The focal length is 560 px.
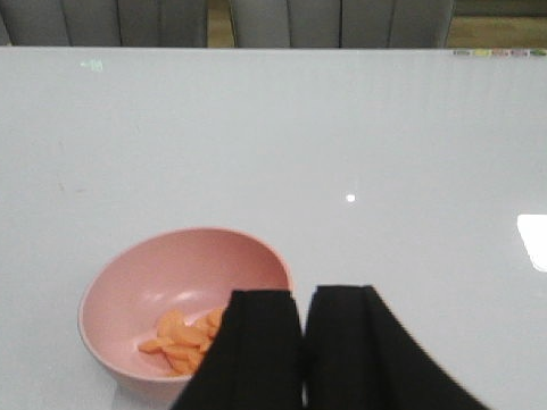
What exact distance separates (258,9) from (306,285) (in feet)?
2.868

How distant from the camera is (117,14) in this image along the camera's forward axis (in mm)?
1335

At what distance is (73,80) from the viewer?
2.573 ft

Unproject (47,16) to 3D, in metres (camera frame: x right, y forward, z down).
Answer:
(-0.517, 1.288, -0.432)

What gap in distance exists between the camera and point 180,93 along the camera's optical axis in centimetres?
74.0

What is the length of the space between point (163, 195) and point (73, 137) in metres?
0.171

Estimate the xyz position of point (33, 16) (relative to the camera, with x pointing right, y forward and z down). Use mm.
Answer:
(-540, 1270, -426)

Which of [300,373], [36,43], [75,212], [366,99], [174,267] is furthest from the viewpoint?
[36,43]

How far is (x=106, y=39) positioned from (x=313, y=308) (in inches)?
54.19

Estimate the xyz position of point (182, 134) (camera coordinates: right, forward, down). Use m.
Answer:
(-0.106, 0.653, -0.082)

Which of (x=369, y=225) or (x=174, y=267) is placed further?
(x=369, y=225)

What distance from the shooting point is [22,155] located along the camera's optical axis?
0.627 m

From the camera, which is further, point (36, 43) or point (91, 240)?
point (36, 43)

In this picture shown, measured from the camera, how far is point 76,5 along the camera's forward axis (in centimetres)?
130.9

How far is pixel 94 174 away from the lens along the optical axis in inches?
23.26

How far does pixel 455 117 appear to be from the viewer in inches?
26.09

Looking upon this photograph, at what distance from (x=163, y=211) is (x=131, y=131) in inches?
6.70

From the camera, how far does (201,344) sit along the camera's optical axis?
0.380 meters

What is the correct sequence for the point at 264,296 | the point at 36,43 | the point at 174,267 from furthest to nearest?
the point at 36,43 → the point at 174,267 → the point at 264,296

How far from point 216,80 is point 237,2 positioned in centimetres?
45.7

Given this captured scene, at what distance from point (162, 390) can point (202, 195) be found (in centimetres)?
25.7

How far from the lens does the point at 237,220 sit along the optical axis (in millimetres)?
518

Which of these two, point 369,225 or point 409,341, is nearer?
point 409,341
